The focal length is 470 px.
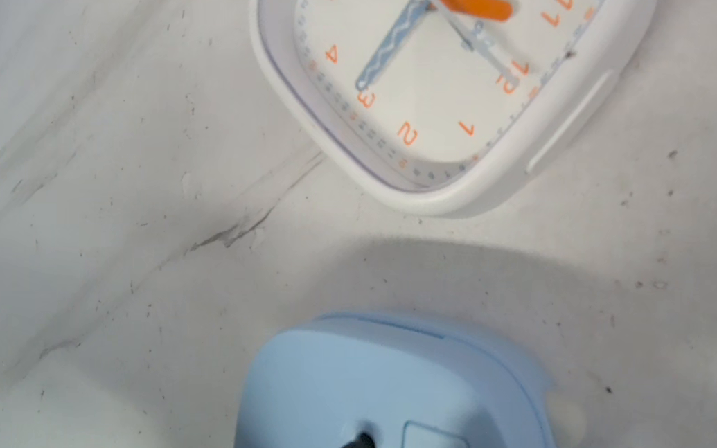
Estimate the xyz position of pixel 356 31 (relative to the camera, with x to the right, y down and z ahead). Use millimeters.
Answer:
(1, -49, 132)

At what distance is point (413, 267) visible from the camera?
0.156m

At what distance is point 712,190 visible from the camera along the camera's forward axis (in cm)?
10.1

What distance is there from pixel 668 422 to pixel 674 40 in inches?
3.62

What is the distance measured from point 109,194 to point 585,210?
24.8 centimetres

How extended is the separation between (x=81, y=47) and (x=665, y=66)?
12.34 inches

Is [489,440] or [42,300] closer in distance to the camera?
[489,440]

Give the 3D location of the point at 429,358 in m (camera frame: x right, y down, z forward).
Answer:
(0.017, 0.029, 0.106)

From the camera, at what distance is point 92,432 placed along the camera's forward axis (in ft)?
0.903

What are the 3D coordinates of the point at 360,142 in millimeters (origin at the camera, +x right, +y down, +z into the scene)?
(2, -20, 126)

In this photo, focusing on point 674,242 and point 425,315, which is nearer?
point 674,242

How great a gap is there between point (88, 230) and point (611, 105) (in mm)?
277

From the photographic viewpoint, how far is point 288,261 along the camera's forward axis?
19.2 cm

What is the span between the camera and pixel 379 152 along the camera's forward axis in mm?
124

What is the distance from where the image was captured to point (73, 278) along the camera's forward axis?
0.297 metres

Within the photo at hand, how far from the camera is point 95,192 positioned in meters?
0.288

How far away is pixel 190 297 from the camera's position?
22.9cm

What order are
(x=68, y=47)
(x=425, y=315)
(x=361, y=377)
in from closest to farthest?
(x=361, y=377) → (x=425, y=315) → (x=68, y=47)

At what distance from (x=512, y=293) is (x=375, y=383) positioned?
0.048 metres

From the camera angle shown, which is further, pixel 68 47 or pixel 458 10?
pixel 68 47

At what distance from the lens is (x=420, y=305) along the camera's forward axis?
15.3 cm

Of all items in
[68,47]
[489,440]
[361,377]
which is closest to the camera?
[489,440]
